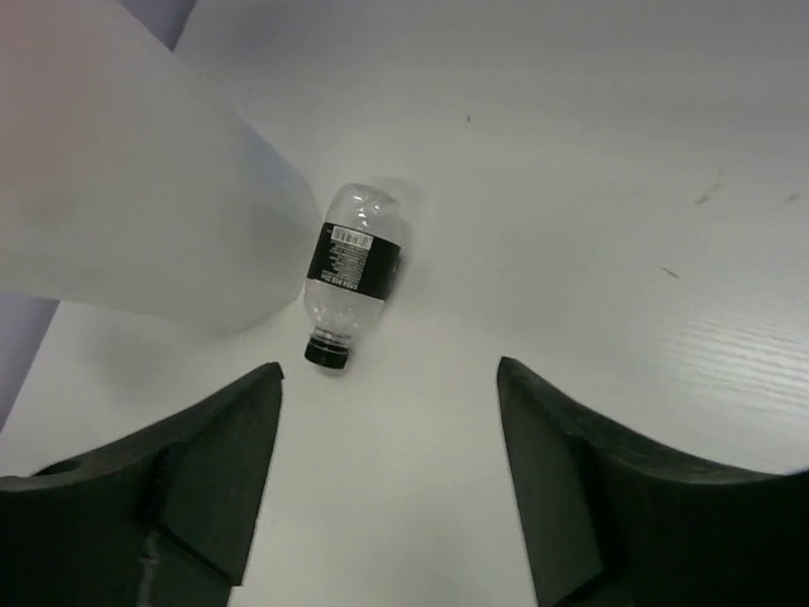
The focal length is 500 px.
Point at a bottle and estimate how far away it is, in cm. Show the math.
Position in the image: (355, 259)
Edges: (321, 364), (379, 190)
Apparent size = sqrt((379 - 321)**2 + (364 - 190)**2) = 183 px
Physical size ~ 13.6 cm
Depth = focal length * physical size / apparent size = 500 * 13.6 / 183 = 37.2 cm
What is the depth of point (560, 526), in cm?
9.0
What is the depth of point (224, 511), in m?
0.101
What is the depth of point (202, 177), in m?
0.316
